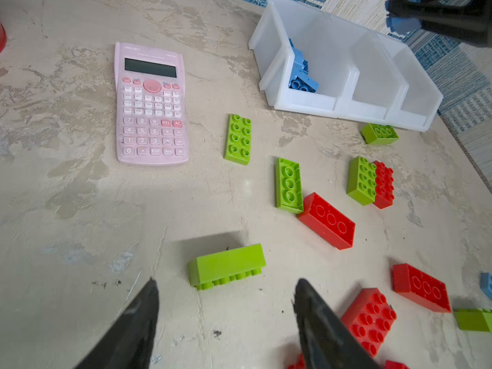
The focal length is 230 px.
**Question:** Using top-left origin pixel coordinates, which of the red lego seen at (x=416, y=286) or the pink calculator has the maximum vertical coordinate?
**Answer:** the red lego

**Question:** With x set to the pink calculator's center column, would img[:, :x] contain the red lego seen at (x=416, y=286)'s center?
**Answer:** no

**Question:** I want to add a text label beside the pink calculator on its side away from the gripper. Should it go to the left or right of the pink calculator?
**Answer:** left

**Question:** A scanner reads this picture one horizontal line at a time, beginning with the top line. Which of the red lego seen at (x=416, y=286) or the pink calculator does it reach first?
**Answer:** the pink calculator

